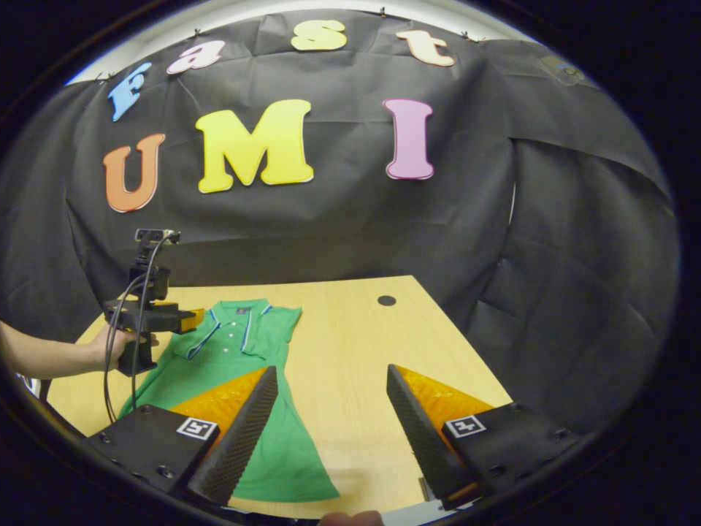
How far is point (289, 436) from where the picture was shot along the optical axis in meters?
0.258

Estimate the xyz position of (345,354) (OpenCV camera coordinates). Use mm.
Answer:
(-7, 219, 458)

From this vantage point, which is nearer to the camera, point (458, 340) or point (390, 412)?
point (390, 412)

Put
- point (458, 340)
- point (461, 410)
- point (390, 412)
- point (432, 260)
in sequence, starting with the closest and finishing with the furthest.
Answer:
point (461, 410), point (390, 412), point (458, 340), point (432, 260)

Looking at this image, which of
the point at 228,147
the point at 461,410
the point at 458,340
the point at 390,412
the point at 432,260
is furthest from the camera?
the point at 432,260

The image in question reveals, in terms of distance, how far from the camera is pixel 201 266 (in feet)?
2.197

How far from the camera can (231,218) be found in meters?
0.624

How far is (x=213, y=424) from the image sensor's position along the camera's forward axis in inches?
2.32

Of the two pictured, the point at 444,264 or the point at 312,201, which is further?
the point at 444,264

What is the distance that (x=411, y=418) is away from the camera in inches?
3.46

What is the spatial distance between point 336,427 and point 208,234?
26.77 inches

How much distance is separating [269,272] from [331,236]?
0.242 meters

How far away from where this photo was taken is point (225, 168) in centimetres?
56.3

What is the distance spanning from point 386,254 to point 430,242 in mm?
158

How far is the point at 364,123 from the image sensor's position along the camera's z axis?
567 millimetres

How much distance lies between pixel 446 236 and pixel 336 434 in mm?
711

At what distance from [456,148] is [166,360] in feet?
3.412

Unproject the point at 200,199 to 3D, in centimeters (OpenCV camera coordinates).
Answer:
(-45.1, -22.7, 58.0)

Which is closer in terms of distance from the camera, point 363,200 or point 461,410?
point 461,410

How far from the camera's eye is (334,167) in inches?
24.16

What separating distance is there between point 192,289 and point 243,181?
465mm

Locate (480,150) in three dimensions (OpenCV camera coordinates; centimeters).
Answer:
(44.7, -43.0, 61.1)

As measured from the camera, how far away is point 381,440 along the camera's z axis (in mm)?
259
